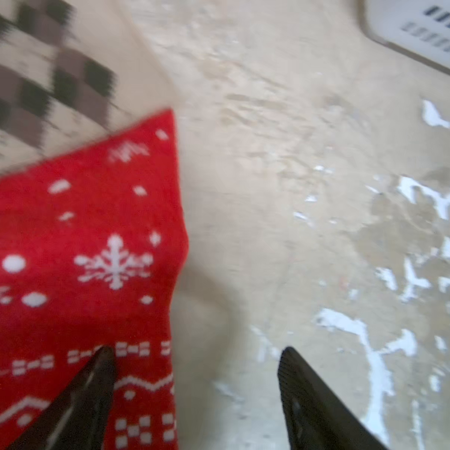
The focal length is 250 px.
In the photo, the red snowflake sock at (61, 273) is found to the left of the gripper.
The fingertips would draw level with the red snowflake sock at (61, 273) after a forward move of 0.9 cm.
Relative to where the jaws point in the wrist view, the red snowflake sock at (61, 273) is 3.3 cm up.
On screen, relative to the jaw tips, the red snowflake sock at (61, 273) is higher.
